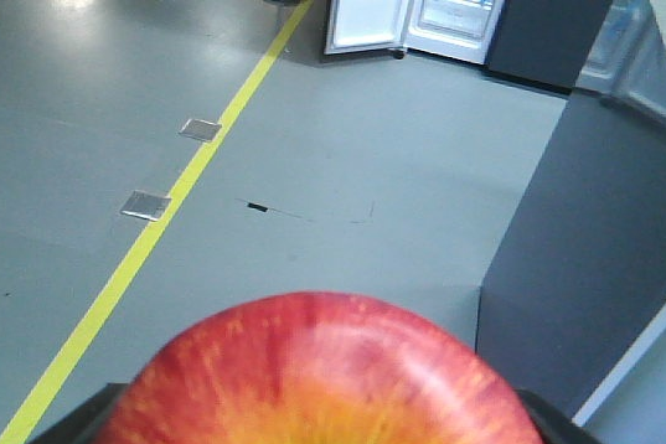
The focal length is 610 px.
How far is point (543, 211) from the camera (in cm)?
129.5
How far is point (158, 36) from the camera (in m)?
2.591
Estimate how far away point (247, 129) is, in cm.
219.9
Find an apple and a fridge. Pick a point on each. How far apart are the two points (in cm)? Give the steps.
Apple: pixel (314, 443), depth ≈ 8.6 cm
Fridge: pixel (443, 27), depth ≈ 269.4 cm
Offset in the image plane ≈ 124.8 cm
Depth offset = 269.4 - 8.6 = 260.8 cm
Total distance = √(offset in the image plane² + depth offset²) = √(124.8² + 260.8²) = 289.1 cm
